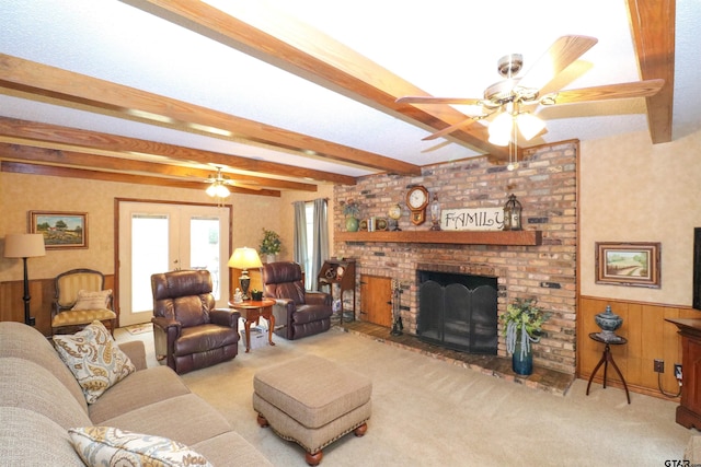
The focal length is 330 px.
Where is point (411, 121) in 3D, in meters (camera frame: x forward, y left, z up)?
(2.72, -0.50, 0.92)

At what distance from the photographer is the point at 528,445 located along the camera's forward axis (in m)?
2.39

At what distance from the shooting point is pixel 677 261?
118 inches

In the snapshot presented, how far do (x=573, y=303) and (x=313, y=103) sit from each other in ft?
10.7

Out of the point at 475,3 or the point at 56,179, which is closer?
the point at 475,3

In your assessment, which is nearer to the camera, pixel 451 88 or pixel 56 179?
pixel 451 88

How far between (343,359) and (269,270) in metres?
1.84

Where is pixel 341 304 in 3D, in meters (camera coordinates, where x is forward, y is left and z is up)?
(5.24, 0.15, -1.12)

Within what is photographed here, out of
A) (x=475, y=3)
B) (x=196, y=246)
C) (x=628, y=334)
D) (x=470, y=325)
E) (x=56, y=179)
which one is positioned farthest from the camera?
(x=196, y=246)

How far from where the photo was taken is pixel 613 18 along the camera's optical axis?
4.85 ft

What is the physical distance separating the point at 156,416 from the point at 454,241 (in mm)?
3389

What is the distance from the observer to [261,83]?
214 centimetres

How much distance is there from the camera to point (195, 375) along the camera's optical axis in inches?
140

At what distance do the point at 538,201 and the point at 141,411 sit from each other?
13.1 feet

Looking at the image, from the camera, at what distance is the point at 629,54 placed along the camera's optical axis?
1.76m

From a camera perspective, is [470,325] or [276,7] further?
[470,325]

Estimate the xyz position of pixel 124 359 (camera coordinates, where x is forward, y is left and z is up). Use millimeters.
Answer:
(2479, 1690, -941)

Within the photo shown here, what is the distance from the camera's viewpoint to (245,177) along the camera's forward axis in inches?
215

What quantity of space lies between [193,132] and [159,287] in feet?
6.46

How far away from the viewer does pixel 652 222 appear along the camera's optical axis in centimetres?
311

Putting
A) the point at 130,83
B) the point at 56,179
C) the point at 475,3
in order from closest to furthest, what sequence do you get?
the point at 475,3 → the point at 130,83 → the point at 56,179

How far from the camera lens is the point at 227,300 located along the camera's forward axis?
6699 mm

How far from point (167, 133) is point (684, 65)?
3.87m
